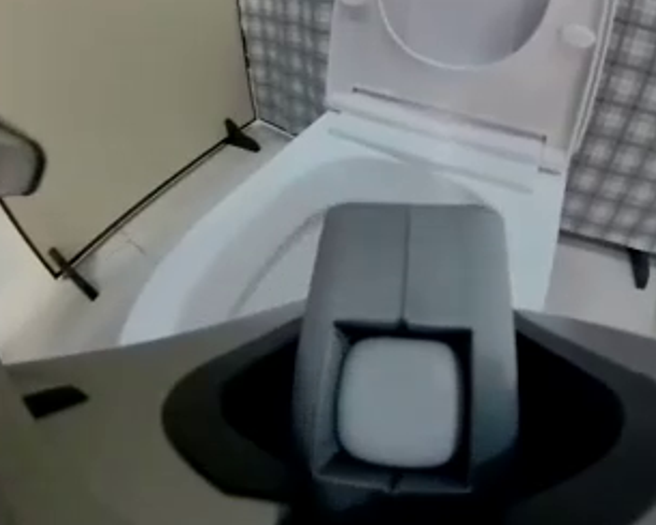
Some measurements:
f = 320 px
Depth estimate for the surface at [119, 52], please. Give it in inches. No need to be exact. 28 inches
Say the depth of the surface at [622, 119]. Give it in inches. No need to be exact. 17 inches
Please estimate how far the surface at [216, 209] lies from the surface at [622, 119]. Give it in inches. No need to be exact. 29 inches
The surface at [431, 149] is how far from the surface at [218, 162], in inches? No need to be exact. 36 inches
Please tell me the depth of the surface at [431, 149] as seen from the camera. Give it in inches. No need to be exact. 15 inches
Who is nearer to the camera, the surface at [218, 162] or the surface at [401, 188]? the surface at [401, 188]
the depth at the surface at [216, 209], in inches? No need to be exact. 14 inches
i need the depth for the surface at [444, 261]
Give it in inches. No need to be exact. 3 inches
